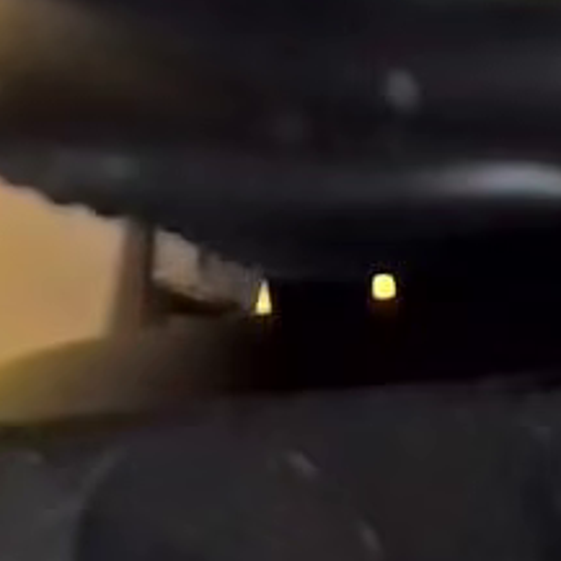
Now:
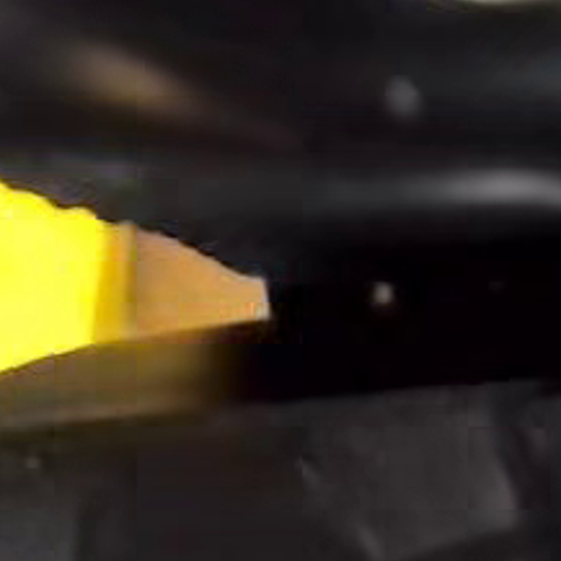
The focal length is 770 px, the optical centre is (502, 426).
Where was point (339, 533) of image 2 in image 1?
moved
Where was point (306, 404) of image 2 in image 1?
on the gripper
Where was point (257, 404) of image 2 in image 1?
on the gripper
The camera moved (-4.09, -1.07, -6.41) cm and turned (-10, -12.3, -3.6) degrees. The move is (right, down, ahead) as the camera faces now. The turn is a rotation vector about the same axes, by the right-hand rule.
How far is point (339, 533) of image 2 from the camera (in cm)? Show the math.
Match in image 1: it moved, so can't triangulate
Estimated depth ≈ 11.6 cm
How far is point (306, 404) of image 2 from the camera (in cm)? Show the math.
Match in image 1: it moves with the camera, so can't triangulate
Estimated depth ≈ 8.1 cm
